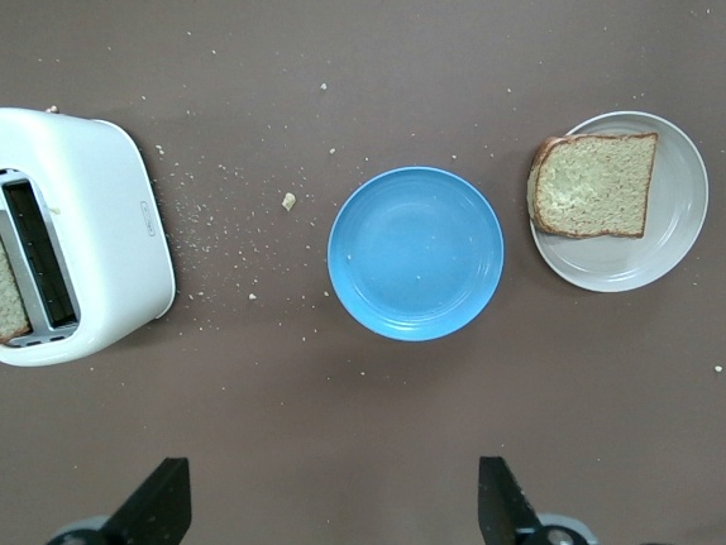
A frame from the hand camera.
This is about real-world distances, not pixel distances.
Question: Find the distance between pixel x=125, y=484 and pixel x=244, y=524.
Answer: 164 mm

Question: What is the depth value of pixel x=363, y=354?
Answer: 598 mm

Question: Compute the norm of the vector from pixel x=658, y=210 to pixel x=363, y=354.
Answer: 379 mm

Question: Find the real distance, not the image one, between pixel x=254, y=275 and pixel x=552, y=310.
Answer: 357 mm

Question: How far is pixel x=125, y=484 from where the picture was taken?
Answer: 636 mm

Question: is pixel x=244, y=524 closer than 1300 mm to the camera
Answer yes or no.
Answer: yes

Question: How far into the scene is pixel x=500, y=400, counting from the camera?
Answer: 606 mm

Question: Give me the depth of pixel x=552, y=310.
Answer: 583 mm

